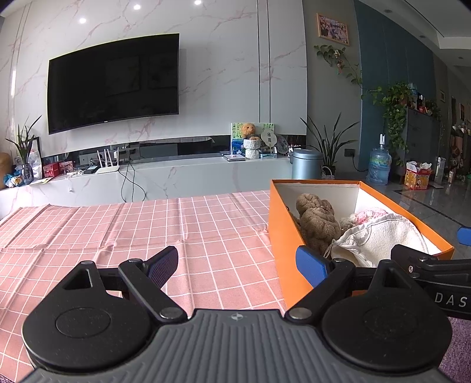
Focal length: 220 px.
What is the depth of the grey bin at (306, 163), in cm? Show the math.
Real size: about 25.7 cm
Edge pixels: (290, 163), (323, 163)
Size in the image = 323 - 290 = 33 px
Depth = focal length * real size / size in the image = 220 * 25.7 / 33 = 171.3 cm
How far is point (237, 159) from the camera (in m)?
1.746
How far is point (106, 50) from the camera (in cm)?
123.9
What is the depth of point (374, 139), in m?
2.182
